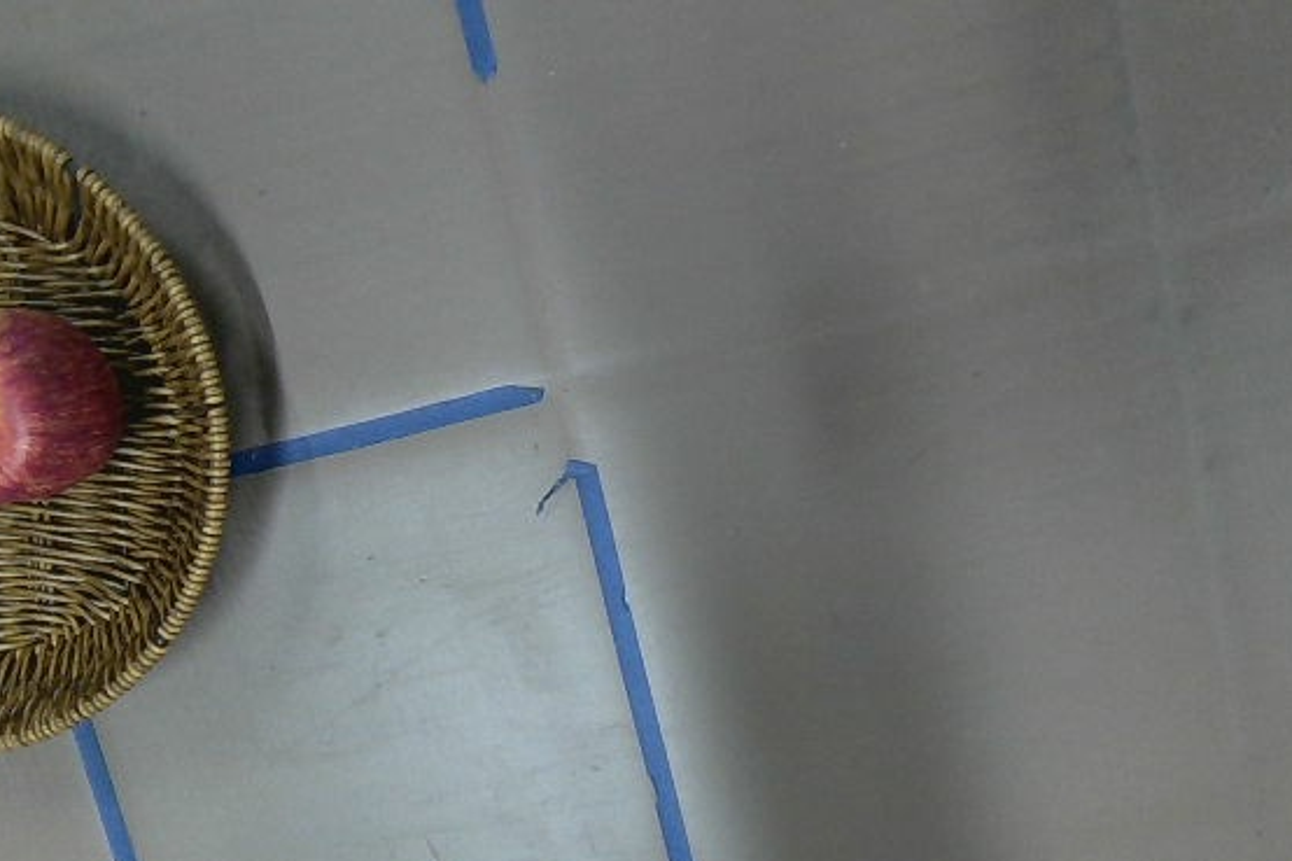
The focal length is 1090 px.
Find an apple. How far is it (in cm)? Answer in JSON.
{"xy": [15, 414], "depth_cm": 38.5}
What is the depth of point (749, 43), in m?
0.41
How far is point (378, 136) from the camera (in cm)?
41.7
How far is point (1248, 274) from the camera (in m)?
0.42
